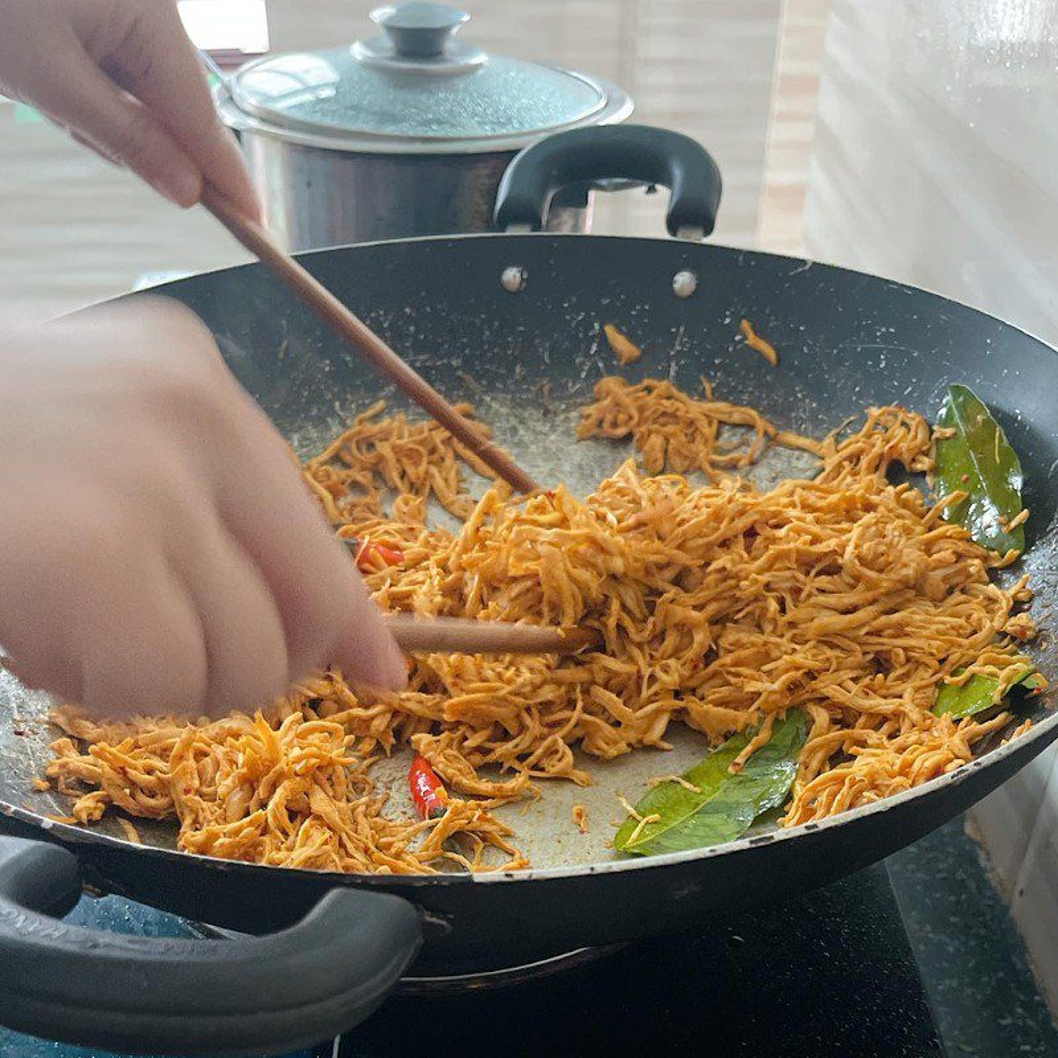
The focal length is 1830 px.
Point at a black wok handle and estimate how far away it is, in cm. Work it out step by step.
Pixel: (612, 164)
Opposite edges: (504, 175), (718, 172)
Apparent span = √((718 - 504)² + (175 - 172)²) = 214 px
Physical span ≈ 8.9 cm
Depth = focal length × physical span / apparent span = 1830 × 8.9 / 214 = 76.1 cm
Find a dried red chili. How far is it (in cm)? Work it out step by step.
Pixel: (426, 788)
Opposite edges: (415, 754), (437, 817)
Apparent span = √((437 - 415)² + (817 - 754)²) = 67 px
Physical span ≈ 2.2 cm
Depth = focal length × physical span / apparent span = 1830 × 2.2 / 67 = 60.1 cm
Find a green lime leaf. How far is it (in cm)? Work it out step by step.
Pixel: (718, 794)
Opposite edges: (620, 851), (807, 733)
Apparent span = √((807 - 620)² + (851 - 733)²) = 221 px
Physical span ≈ 7.2 cm
Depth = focal length × physical span / apparent span = 1830 × 7.2 / 221 = 59.6 cm
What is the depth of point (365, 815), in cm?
59.2
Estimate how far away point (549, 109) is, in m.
0.837
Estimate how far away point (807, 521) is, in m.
0.678
